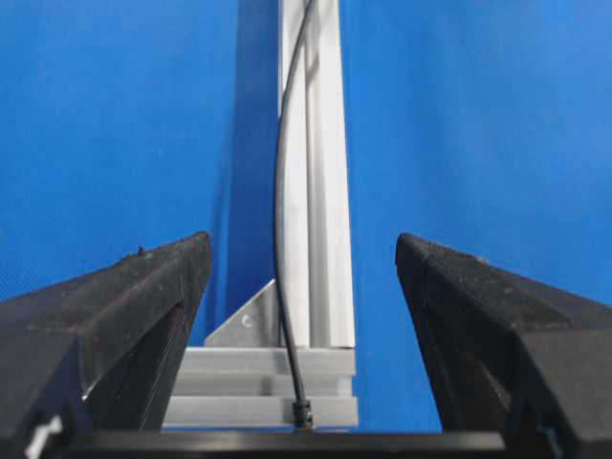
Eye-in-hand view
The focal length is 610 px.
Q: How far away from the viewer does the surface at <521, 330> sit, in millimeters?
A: 83
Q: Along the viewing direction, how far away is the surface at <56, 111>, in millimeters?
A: 313
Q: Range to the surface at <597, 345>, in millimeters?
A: 79
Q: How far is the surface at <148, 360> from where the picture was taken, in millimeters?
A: 127
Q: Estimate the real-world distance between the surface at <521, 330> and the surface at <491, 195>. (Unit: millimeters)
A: 251
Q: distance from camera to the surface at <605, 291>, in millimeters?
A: 305
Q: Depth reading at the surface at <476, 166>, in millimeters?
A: 329
